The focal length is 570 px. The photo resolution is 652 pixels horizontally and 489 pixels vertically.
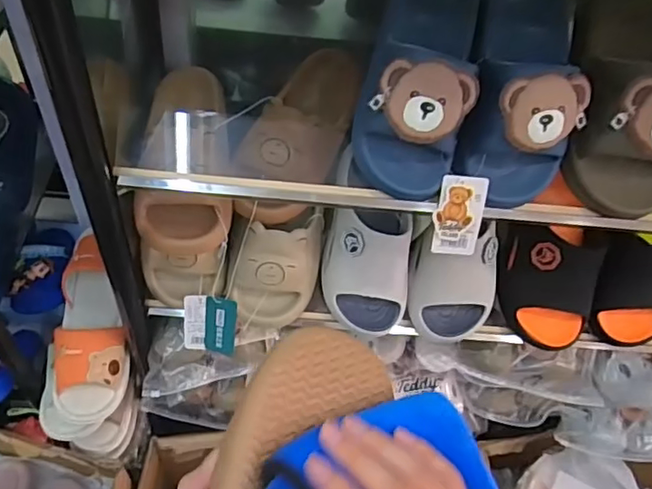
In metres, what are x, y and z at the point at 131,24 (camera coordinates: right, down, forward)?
(-0.255, -0.287, 0.733)

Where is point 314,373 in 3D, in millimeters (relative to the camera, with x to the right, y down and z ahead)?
(-8, 82, 358)

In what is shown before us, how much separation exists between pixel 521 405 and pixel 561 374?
130mm

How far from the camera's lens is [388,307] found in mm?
791

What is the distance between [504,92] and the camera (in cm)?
54.6

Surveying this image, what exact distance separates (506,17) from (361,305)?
38.9 cm

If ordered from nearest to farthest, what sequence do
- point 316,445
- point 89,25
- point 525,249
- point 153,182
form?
point 316,445 < point 153,182 < point 89,25 < point 525,249

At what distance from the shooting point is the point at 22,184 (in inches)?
33.94

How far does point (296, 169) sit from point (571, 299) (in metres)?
0.423

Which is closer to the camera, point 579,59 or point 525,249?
point 579,59

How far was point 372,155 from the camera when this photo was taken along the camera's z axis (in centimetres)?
59.0

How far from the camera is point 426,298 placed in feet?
2.622

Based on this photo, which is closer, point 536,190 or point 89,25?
point 536,190

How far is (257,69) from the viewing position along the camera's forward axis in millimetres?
970

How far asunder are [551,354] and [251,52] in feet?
2.207

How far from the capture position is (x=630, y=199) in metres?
0.624

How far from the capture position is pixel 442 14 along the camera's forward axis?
614 mm

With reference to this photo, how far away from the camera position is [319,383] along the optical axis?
357 millimetres

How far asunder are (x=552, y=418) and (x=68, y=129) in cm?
88.3

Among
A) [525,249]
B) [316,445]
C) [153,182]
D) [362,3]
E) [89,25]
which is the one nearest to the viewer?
[316,445]

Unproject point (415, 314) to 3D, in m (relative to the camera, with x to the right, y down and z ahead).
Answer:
(0.125, 0.099, 0.808)

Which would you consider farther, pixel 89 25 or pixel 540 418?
pixel 540 418

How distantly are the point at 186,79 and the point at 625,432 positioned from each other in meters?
0.898
